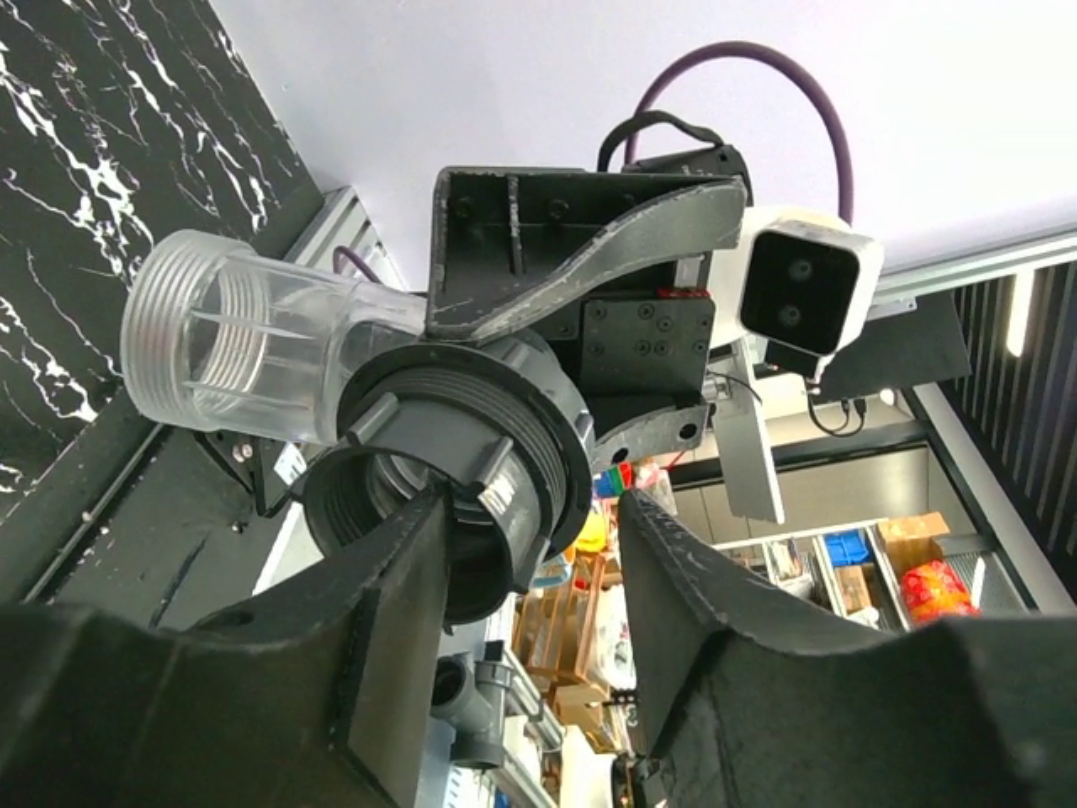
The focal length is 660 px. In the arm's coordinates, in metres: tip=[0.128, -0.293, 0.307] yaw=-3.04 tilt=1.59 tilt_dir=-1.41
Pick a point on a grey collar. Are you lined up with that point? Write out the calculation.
Grey collar: pixel (480, 455)
Going straight down, the gripper lands at: (532, 495)
Gap right in the image ≈ -0.018 m
Gap up in the image ≈ -0.002 m
Image right, in the arm's axes = (cos(yaw), sin(yaw)) = (cos(-3.04), sin(-3.04)) = (-0.995, -0.101)
Image up, in the arm's axes = (-sin(yaw), cos(yaw)) = (0.101, -0.995)
Move = gap right × image right + gap up × image up = -0.018 × (-0.995, -0.101) + (-0.002) × (0.101, -0.995) = (0.018, 0.004) m
Goal = tip + move = (0.128, -0.293) + (0.018, 0.004) = (0.146, -0.289) m
Length of the move = √(0.018² + 0.004²) = 0.018 m
Lined up (within 0.02 m)? 0.018 < 0.02, so yes
